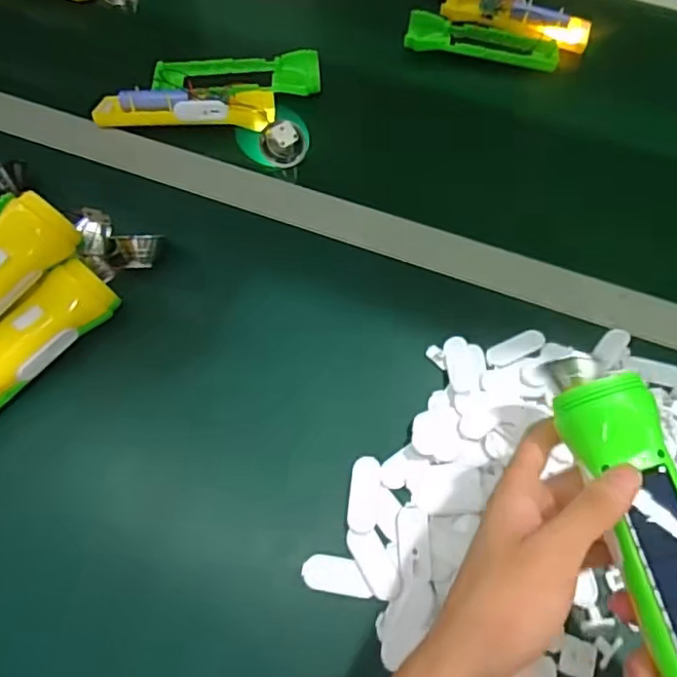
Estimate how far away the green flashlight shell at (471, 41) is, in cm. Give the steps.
Opposite edges: (407, 28), (560, 54)
Actual span ≈ 16.6 cm
Span in pixels = sqrt((560 - 407)^2 + (54 - 28)^2) = 155 px
Focal length ≈ 600 px
Distance = focal length * actual span / span in pixels = 600 * 16.6 / 155 = 64.3 cm
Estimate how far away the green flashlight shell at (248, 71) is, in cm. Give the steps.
Opposite edges: (153, 72), (320, 72)
Actual span ≈ 16.7 cm
Span in pixels = 320 - 153 = 167 px
Distance = focal length * actual span / span in pixels = 600 * 16.7 / 167 = 60.0 cm
